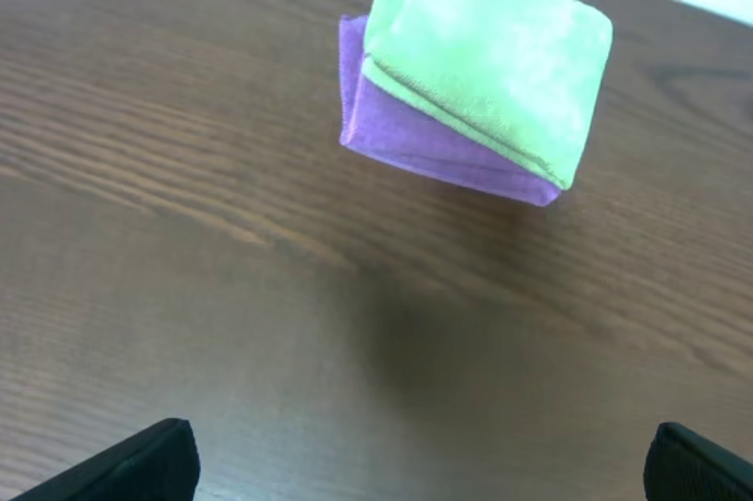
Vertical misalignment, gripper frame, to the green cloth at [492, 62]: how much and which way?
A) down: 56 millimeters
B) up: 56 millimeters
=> B) up: 56 millimeters
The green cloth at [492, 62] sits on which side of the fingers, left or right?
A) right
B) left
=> A) right
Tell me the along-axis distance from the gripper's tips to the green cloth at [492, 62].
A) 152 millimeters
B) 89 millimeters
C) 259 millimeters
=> C) 259 millimeters
